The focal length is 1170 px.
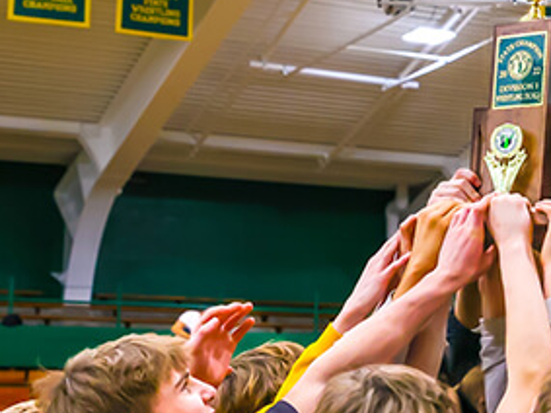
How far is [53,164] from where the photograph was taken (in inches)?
699

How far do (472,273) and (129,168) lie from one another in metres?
13.6

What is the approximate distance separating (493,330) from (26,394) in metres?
11.6

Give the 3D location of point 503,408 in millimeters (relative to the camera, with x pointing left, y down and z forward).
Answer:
(-422, 374, 2135)

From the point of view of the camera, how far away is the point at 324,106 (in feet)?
52.9

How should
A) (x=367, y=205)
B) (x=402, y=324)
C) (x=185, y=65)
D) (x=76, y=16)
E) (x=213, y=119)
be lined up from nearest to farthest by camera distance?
(x=402, y=324) < (x=76, y=16) < (x=185, y=65) < (x=213, y=119) < (x=367, y=205)

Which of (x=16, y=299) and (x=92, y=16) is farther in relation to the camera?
(x=16, y=299)

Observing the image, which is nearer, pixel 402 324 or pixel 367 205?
pixel 402 324

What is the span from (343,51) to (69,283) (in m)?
5.26

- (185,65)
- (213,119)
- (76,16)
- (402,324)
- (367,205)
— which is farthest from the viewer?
(367,205)

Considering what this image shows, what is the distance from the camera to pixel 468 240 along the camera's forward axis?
7.89ft

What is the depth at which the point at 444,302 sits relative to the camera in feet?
7.98

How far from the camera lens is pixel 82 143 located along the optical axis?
15.7 m

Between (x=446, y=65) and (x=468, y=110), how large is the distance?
1.42 m

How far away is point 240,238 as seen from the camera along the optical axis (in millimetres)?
18639

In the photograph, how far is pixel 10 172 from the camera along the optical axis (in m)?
17.7

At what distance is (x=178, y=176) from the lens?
18459mm

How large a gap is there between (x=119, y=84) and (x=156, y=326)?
3.44m

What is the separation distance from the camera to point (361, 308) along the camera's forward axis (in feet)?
8.73

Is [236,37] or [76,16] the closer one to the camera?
[76,16]

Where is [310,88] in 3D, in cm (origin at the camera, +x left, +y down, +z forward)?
(-47, -158, 1567)

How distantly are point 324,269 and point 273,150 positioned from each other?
290 centimetres

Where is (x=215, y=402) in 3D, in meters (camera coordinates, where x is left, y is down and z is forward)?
(0.15, 0.50, 3.02)
